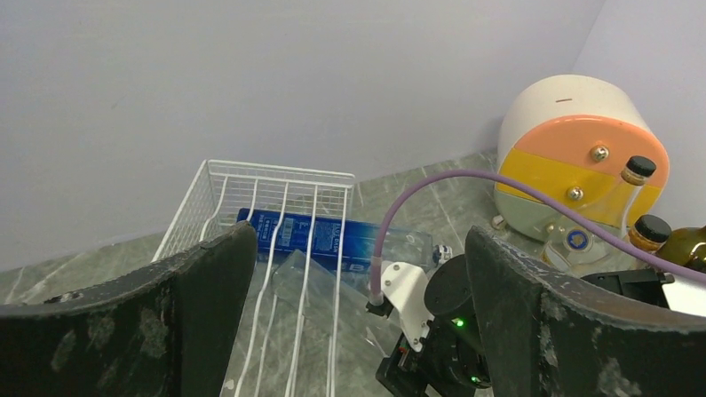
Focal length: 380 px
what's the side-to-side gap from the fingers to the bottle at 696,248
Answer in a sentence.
For the fingers to line up with the bottle at 696,248, the hand should shift 35.7 cm to the right.
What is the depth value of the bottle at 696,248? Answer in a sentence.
The distance from the camera to the bottle at 696,248 is 41.4 cm.
